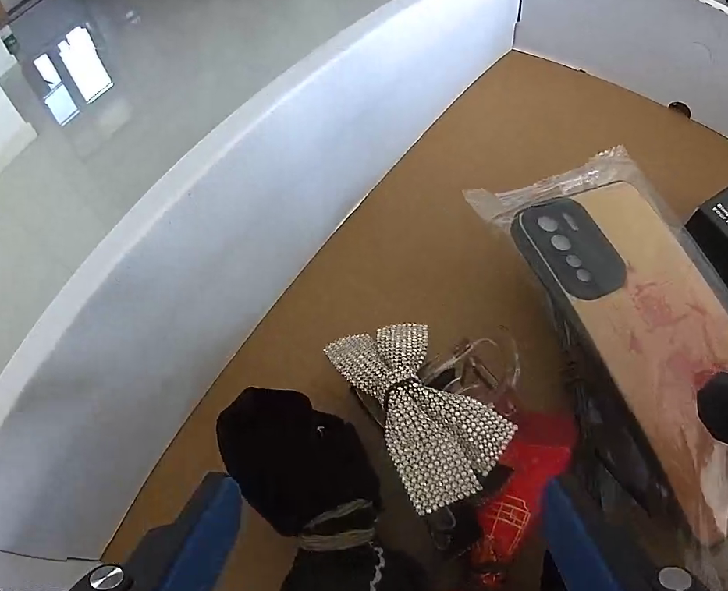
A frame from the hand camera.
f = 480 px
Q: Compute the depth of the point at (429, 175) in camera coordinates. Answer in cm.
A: about 27.4 cm
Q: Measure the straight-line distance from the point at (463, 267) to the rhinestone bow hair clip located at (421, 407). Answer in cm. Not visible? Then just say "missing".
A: about 10.7 cm
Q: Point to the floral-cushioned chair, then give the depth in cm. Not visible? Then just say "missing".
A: missing
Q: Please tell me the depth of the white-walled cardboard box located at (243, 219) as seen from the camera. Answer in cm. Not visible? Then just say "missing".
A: about 18.8 cm
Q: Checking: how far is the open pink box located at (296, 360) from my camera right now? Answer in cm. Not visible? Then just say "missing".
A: missing
